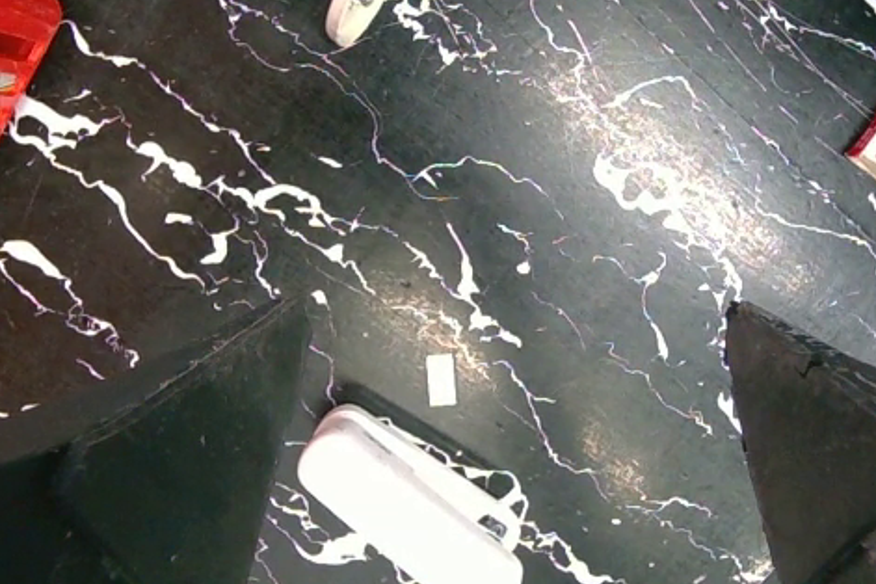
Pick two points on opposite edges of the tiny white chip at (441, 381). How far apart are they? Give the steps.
Actual span ≈ 2.4 cm
Edges: (439, 354), (443, 406)
Span in the image = √((443 − 439)² + (406 − 354)²) = 52 px
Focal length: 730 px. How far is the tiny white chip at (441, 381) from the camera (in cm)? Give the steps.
Distance = focal length × actual span / span in the image = 730 × 2.4 / 52 = 33.7 cm
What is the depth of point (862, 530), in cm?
9.0
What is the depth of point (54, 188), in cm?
30.2
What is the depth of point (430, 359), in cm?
32.7
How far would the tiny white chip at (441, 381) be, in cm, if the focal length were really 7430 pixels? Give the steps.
Distance = focal length × actual span / span in the image = 7430 × 2.4 / 52 = 342.9 cm
